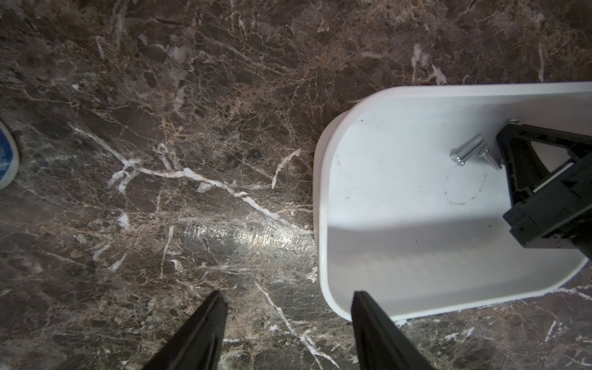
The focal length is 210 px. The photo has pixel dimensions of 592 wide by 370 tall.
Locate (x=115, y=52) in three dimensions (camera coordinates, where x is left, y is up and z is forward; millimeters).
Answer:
(121, 86, 145)

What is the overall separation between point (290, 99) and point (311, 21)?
2.12 inches

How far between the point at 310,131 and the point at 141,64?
0.133 metres

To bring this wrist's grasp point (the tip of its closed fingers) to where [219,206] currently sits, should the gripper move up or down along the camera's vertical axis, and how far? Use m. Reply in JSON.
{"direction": "up", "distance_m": 0.032}

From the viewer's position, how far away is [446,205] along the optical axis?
21.3 centimetres

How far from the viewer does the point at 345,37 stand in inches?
6.35

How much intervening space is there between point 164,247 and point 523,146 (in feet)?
1.075

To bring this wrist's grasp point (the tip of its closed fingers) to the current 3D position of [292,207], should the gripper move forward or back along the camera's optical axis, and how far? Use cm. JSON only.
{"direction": "forward", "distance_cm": 9.9}

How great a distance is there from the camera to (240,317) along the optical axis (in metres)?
0.221

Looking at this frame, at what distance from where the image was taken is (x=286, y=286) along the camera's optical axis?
21.7 cm

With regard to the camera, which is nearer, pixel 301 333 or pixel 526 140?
pixel 526 140

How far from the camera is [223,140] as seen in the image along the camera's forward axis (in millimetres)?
170

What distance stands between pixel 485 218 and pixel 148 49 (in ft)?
1.138

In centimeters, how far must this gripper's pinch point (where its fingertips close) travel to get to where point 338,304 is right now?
6.8

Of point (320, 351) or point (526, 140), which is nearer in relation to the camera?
point (526, 140)

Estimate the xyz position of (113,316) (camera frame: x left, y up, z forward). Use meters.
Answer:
(0.170, -0.119, 0.200)

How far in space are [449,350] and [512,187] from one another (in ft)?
0.766

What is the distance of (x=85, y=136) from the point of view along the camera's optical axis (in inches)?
6.15

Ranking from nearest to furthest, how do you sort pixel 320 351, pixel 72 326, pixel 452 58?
pixel 452 58, pixel 72 326, pixel 320 351

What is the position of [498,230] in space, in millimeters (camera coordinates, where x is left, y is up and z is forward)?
(-232, -48, 230)

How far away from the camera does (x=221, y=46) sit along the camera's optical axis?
152 millimetres

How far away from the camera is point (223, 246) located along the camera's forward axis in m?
0.196

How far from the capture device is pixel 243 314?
0.722ft

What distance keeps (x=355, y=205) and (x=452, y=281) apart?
0.107 m

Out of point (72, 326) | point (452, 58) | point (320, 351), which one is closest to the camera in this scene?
point (452, 58)

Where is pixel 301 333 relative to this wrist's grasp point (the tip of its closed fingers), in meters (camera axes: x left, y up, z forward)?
(-0.014, -0.110, 0.143)

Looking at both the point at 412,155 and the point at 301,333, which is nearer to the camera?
the point at 412,155
